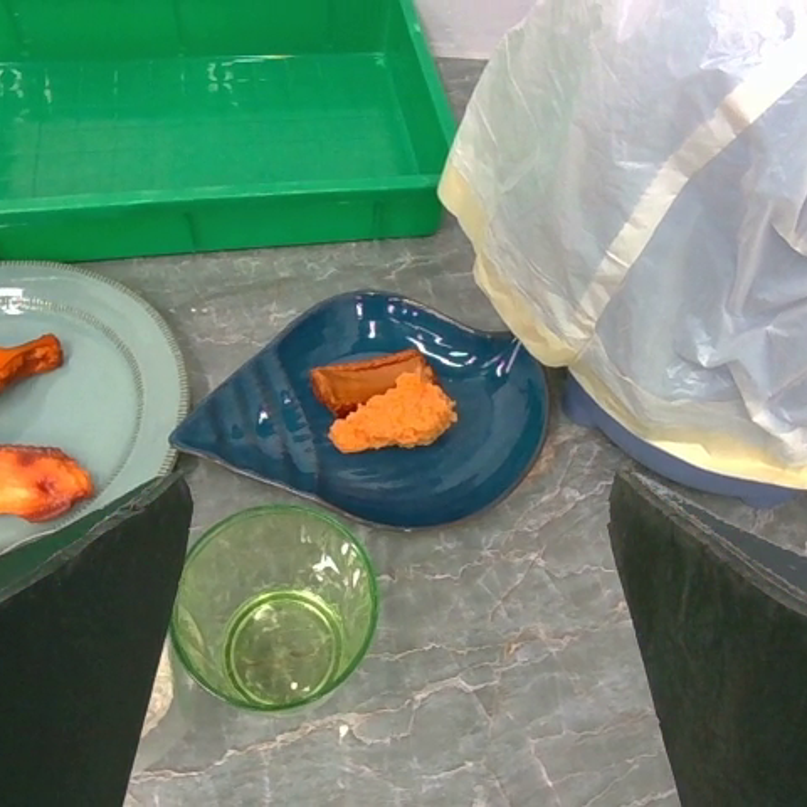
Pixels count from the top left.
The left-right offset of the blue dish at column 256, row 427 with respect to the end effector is 8.2 cm left.
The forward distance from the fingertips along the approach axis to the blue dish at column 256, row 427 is 17.1 cm.
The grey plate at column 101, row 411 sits 32.0 cm from the gripper's fingertips.
